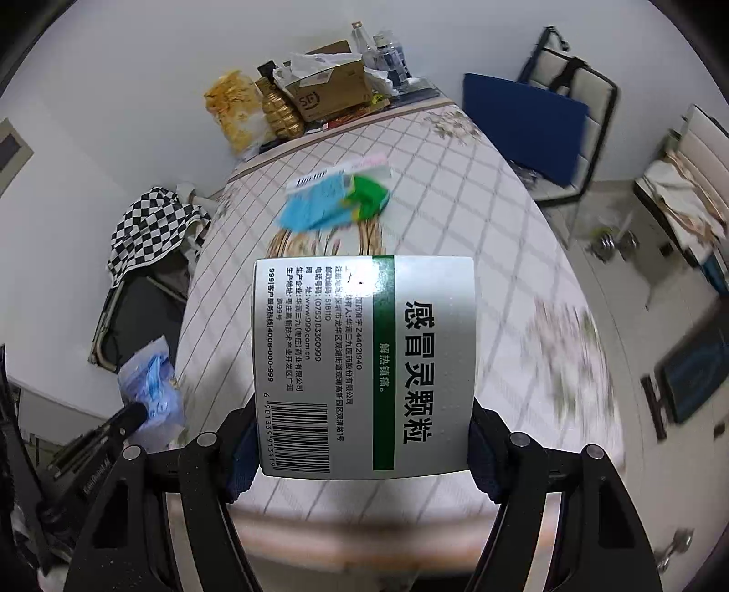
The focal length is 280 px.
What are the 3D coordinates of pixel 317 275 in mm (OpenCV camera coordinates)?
(-15, -11, 92)

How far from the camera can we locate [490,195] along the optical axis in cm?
38.9

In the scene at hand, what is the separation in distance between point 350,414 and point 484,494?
253mm

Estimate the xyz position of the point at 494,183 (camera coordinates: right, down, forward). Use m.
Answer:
(0.221, -0.209, 0.397)

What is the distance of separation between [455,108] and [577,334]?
595mm

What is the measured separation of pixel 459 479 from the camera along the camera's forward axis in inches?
9.74

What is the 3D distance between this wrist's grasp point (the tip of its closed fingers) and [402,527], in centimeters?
23.5

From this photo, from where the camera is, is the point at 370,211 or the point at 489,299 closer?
the point at 489,299

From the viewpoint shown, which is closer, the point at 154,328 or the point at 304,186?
the point at 304,186

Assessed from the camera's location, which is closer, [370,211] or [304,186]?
[370,211]

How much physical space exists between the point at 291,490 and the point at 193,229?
1001 millimetres

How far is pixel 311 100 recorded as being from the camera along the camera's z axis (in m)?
0.575

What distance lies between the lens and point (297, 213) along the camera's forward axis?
500 millimetres

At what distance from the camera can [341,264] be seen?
0.092m

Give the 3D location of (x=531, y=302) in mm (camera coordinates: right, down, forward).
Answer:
(210, -9, 302)

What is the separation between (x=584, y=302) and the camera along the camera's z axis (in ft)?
0.902

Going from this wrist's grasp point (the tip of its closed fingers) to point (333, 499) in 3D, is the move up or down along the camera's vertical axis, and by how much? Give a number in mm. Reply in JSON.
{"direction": "down", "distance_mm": 188}

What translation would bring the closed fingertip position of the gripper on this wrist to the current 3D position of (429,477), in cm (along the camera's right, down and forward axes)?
(7.2, 14.4, 12.9)

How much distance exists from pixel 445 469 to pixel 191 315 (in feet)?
1.831

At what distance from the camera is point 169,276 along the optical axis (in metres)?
1.012

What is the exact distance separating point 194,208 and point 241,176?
0.431 metres

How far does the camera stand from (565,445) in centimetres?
21.9

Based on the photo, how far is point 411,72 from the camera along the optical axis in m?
0.658

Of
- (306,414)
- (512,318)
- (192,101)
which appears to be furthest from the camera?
(192,101)

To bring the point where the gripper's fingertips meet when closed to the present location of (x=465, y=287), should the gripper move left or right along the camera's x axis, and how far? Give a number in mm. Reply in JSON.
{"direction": "right", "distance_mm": 35}

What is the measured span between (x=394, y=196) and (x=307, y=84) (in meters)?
0.415

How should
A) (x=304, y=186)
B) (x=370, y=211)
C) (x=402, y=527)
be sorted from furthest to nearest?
1. (x=304, y=186)
2. (x=370, y=211)
3. (x=402, y=527)
